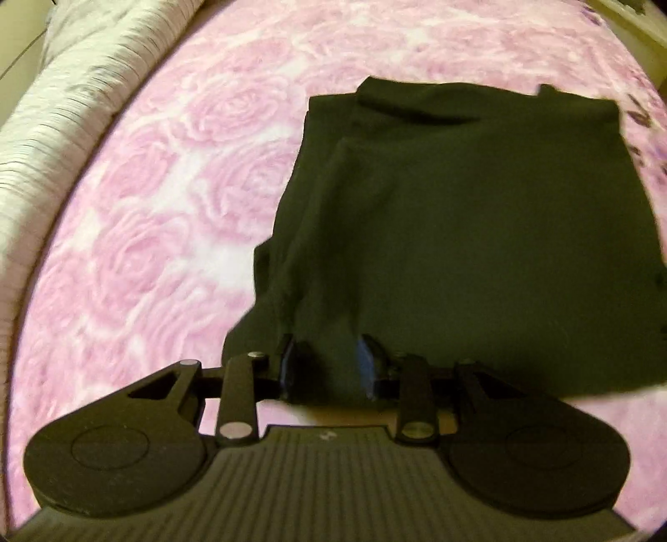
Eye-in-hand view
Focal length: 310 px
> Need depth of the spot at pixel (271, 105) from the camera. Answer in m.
0.275 m
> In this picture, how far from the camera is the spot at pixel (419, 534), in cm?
3.5 cm
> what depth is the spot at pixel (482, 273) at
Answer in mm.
170 mm
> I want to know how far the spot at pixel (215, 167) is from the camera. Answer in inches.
10.0 in
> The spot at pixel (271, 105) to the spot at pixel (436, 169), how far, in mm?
185 mm
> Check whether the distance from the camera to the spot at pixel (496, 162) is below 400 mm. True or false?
True
